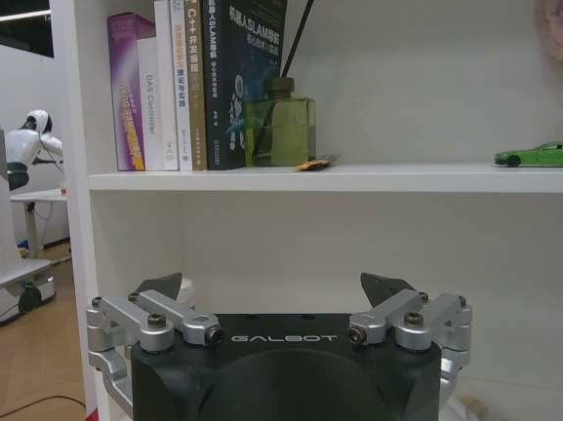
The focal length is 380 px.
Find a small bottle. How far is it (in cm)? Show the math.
Pixel: (280, 123)
Edges: (245, 122), (315, 122)
Size in pixels = 315 − 245 = 70 px
Real size ≈ 9.5 cm
Depth = focal length × real size ÷ size in pixels = 380 × 9.5 ÷ 70 = 51.6 cm
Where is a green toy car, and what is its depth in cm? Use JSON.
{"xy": [548, 153], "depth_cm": 37.1}
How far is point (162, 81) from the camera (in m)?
0.481
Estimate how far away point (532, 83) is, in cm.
52.4
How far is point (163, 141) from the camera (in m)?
0.492
